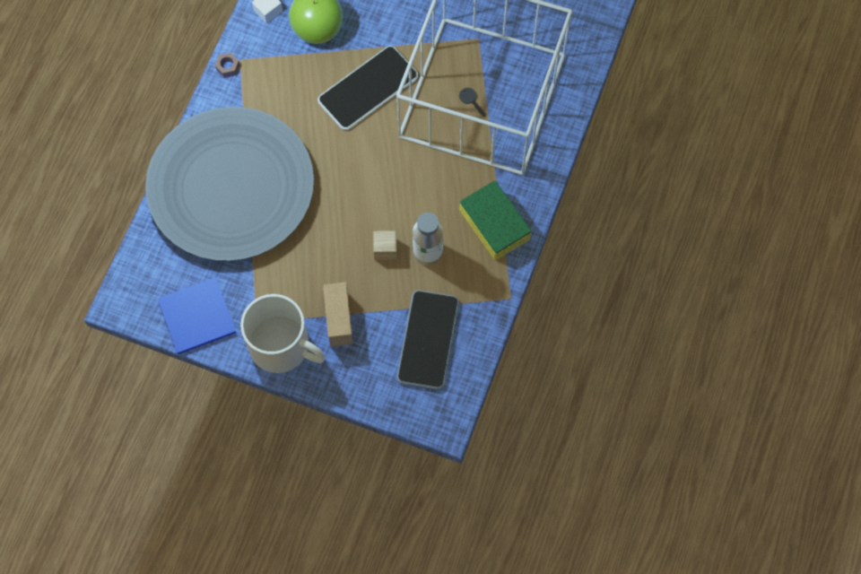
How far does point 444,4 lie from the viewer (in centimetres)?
230.2

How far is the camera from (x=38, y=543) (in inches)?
107.07

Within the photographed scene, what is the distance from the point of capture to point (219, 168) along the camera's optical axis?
89.06 inches

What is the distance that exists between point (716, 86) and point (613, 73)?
0.678 ft

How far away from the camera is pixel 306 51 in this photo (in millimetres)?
2335

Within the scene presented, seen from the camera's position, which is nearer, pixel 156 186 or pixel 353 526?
pixel 156 186

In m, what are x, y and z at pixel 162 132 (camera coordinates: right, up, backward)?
(-0.534, 0.308, -3.002)

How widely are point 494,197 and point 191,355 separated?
0.50 m

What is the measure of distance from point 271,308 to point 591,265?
0.93 metres

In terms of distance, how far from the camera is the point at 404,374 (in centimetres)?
214.6

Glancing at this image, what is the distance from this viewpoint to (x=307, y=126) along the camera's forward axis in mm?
2290

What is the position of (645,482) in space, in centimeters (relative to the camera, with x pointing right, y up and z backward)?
(39.3, -35.9, -275.7)

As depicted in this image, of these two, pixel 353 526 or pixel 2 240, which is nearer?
pixel 353 526

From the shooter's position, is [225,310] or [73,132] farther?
[73,132]

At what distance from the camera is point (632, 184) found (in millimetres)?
2962

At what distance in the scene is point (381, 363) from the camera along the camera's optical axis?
85.09 inches

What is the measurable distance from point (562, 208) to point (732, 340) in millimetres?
414
